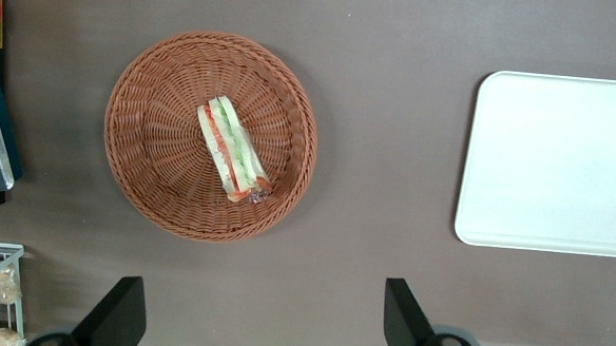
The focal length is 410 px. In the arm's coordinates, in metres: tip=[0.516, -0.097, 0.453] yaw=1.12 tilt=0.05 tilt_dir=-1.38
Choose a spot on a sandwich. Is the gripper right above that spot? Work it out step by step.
Sandwich: at (231, 151)
Going straight down, the gripper lands at: (299, 133)
Error right in the image ≈ -0.084 m
Error up in the image ≈ -0.014 m
Image right, in the arm's axes = (cos(yaw), sin(yaw)) = (cos(1.12), sin(1.12)) = (0.436, 0.900)
Image up, in the arm's axes = (-sin(yaw), cos(yaw)) = (-0.900, 0.436)
Move = error right · image right + error up · image up = -0.084 · (0.436, 0.900) + (-0.014) · (-0.900, 0.436) = (-0.024, -0.082) m
Target = tip + move = (0.516, -0.097) + (-0.024, -0.082) = (0.492, -0.179) m
Distance to move = √((-0.024)² + (-0.082)²) = 0.085 m
Lined up (within 0.02 m)? 0.085 ≥ 0.02, so no
